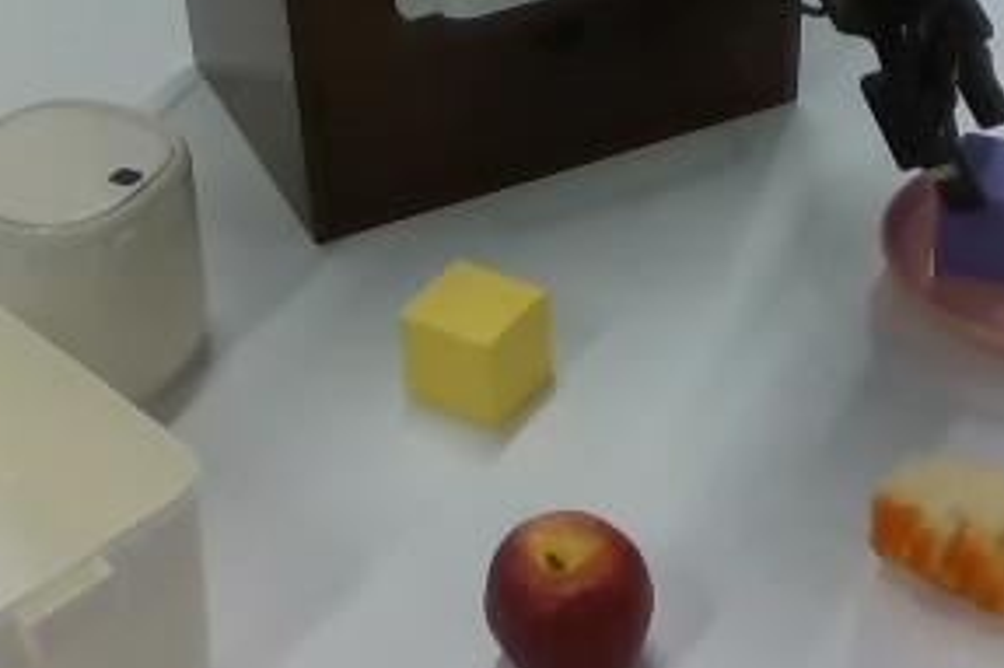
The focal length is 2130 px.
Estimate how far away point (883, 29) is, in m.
1.172
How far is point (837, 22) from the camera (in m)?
1.193
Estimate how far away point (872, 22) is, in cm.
117.3
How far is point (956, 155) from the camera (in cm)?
118.2
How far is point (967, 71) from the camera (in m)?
1.259
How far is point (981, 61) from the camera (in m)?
1.248
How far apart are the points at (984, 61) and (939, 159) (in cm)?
11.7
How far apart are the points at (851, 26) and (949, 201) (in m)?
0.113
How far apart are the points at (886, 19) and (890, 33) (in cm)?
0.9
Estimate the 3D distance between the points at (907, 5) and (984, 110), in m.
0.137
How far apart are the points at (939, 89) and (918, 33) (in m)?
0.033
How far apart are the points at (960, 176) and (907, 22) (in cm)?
9.2
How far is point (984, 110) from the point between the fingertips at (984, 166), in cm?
4.6
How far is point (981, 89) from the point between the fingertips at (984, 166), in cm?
5.1
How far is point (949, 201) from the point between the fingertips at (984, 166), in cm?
5.8
